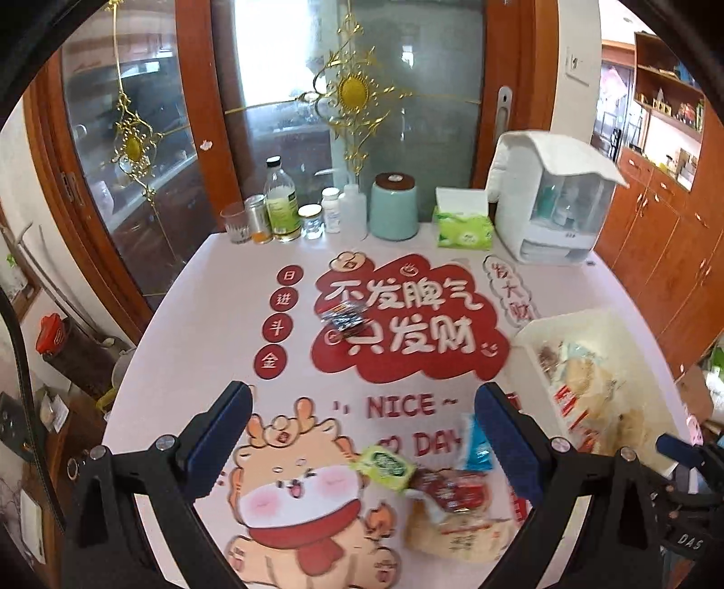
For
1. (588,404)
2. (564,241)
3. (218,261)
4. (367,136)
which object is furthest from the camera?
(218,261)

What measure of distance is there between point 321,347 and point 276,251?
11.23 inches

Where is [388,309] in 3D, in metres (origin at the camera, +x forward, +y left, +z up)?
(0.457, -0.047, -0.005)

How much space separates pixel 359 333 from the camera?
1.394 ft

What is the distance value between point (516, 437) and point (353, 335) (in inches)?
13.99

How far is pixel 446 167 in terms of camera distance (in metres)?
0.587

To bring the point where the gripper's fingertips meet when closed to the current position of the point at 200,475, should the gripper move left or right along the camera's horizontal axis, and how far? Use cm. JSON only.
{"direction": "left", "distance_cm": 4.7}

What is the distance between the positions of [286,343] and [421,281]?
26.4 centimetres

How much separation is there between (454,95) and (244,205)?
0.527 metres

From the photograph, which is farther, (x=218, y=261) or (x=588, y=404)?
(x=218, y=261)

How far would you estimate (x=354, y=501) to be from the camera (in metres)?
0.257

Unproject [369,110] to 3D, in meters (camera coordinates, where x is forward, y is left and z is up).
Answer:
(0.486, -0.019, 0.417)

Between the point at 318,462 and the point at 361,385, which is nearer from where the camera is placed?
the point at 318,462

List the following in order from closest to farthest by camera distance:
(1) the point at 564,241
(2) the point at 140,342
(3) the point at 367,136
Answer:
(2) the point at 140,342 < (1) the point at 564,241 < (3) the point at 367,136

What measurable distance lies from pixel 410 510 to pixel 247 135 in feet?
2.443

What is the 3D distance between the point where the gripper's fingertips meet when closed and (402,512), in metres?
0.230

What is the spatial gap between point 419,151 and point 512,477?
2.121 feet

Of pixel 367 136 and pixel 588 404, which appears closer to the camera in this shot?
pixel 588 404

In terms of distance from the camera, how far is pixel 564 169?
34.9cm

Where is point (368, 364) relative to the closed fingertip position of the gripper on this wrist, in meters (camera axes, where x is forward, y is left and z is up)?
(0.256, -0.012, -0.047)

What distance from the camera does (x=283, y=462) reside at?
0.289 metres

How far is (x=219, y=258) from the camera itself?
0.584 metres

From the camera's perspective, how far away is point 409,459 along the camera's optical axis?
29.0 centimetres

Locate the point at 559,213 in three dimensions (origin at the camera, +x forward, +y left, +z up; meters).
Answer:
(0.441, -0.412, 0.192)

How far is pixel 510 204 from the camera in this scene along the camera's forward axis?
505 mm

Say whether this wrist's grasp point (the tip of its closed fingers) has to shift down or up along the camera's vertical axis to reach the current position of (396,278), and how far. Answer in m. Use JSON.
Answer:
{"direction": "up", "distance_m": 0.086}

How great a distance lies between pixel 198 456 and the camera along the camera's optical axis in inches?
2.46
